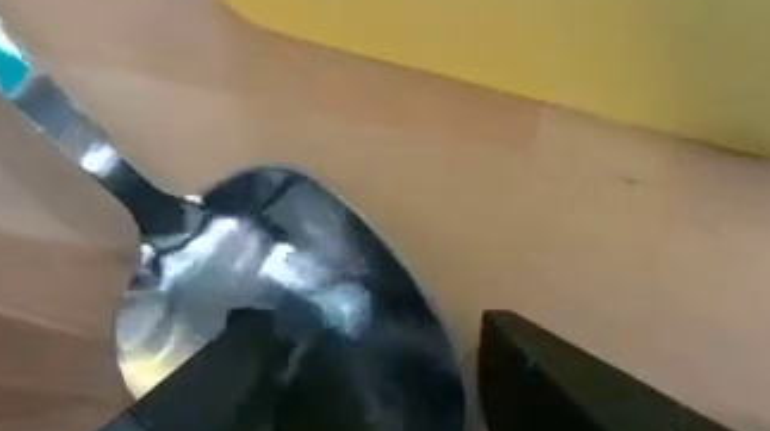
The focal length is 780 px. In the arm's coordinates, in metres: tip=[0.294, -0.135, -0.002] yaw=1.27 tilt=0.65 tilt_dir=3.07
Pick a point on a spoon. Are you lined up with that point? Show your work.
Spoon: pixel (265, 246)
Where the gripper would land if lowered straight down: (396, 348)
Gap right in the picture ≈ -0.018 m
Gap up in the picture ≈ 0.013 m
Picture right, in the arm's axes = (cos(yaw), sin(yaw)) = (cos(1.27), sin(1.27)) = (0.296, 0.955)
Picture up, in the arm's axes = (-sin(yaw), cos(yaw)) = (-0.955, 0.296)
Move = gap right × picture right + gap up × picture up = -0.018 × (0.296, 0.955) + 0.013 × (-0.955, 0.296) = (-0.018, -0.013) m
Target = tip + move = (0.294, -0.135) + (-0.018, -0.013) = (0.276, -0.148) m
Distance to move = √((-0.018)² + (-0.013)²) = 0.022 m
Lined up (within 0.02 m)? 0.022 ≥ 0.02, so no
